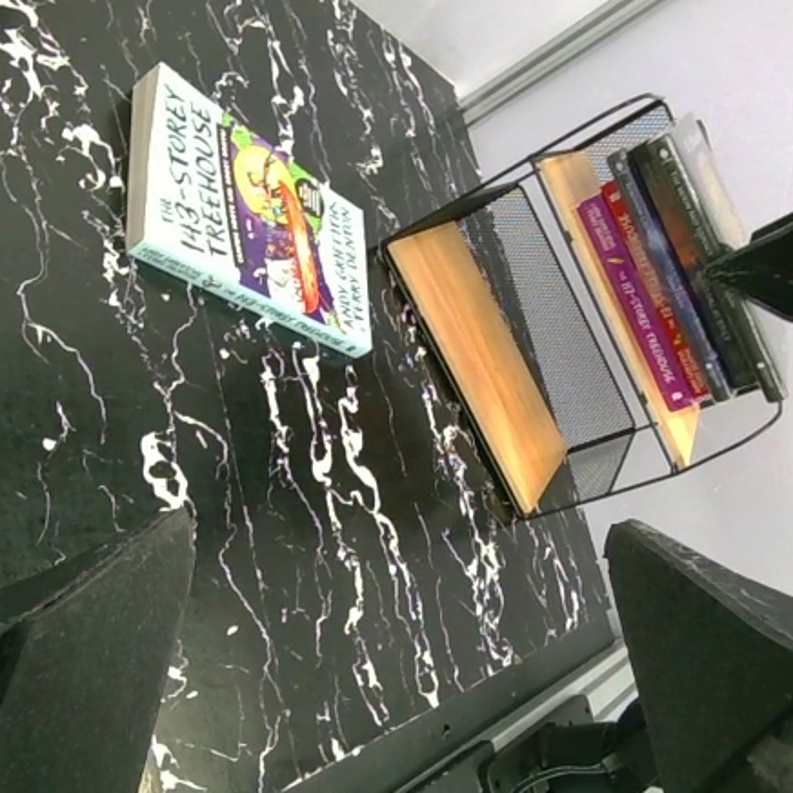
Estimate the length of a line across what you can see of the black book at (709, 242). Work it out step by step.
Real size ~ 22.1 cm
Edges: (662, 135), (778, 398)
Size in pixels = sqrt((778 - 662)**2 + (398 - 135)**2) = 287 px
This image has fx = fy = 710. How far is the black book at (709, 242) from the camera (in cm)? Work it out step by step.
Distance from the camera = focal length * real size / size in pixels = 710 * 22.1 / 287 = 54.7 cm
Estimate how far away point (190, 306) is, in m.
0.43
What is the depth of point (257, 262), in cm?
46.8
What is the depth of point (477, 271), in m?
0.76
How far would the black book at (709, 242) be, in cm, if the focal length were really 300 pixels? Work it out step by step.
Distance from the camera = focal length * real size / size in pixels = 300 * 22.1 / 287 = 23.1 cm
